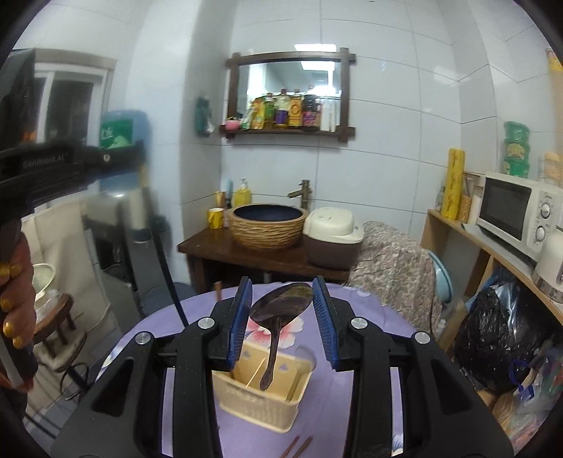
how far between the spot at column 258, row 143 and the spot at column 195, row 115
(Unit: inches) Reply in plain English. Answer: Measured point to point, the spot at column 258, row 143 and the spot at column 195, row 115 are 16.1 inches apart.
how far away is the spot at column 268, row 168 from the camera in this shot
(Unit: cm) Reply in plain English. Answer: Looking through the camera, the spot at column 268, row 168 is about 123.0 centimetres away.
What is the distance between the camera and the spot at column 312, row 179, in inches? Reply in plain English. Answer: The camera is separated from the spot at column 312, row 179 by 47.0 inches.
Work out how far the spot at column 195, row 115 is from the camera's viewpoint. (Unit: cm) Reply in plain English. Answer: Seen from the camera, the spot at column 195, row 115 lies at a depth of 93.3 centimetres.
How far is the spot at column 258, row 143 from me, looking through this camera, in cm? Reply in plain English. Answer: From where the picture was taken, the spot at column 258, row 143 is about 119.9 centimetres away.
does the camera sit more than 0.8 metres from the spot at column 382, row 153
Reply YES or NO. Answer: YES
